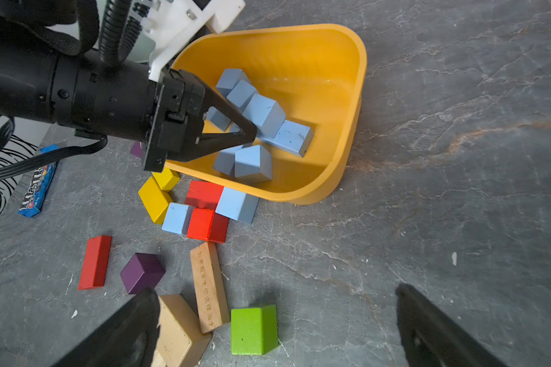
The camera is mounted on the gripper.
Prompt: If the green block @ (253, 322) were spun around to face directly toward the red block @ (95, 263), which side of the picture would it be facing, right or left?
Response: Left.

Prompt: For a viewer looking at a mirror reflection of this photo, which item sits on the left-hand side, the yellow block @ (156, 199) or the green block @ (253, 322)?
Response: The green block.

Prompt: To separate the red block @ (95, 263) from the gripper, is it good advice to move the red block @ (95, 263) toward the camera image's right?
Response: No.

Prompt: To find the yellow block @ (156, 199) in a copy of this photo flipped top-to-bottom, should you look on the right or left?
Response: Left.

